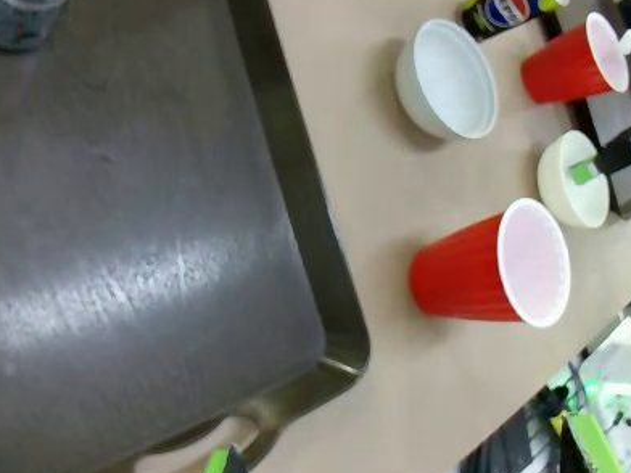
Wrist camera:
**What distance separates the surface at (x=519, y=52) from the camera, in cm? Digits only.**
71.0

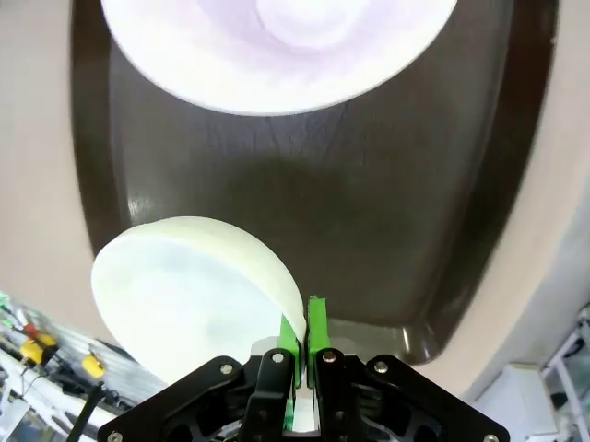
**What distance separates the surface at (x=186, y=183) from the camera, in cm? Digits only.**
22.0

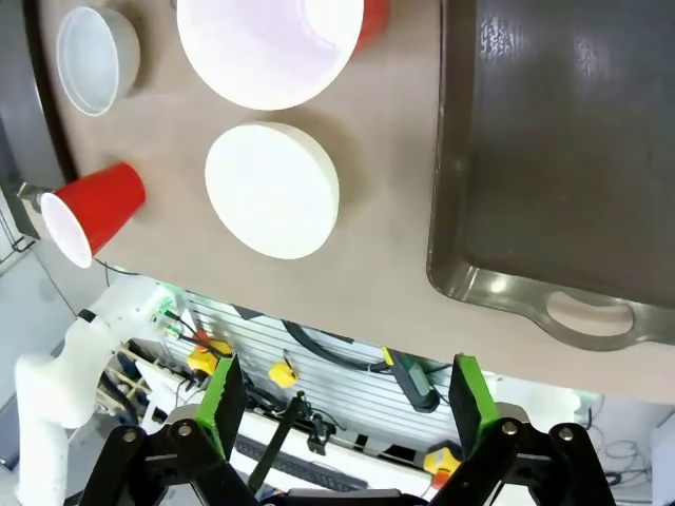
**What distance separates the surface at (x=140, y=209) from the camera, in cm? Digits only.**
43.0

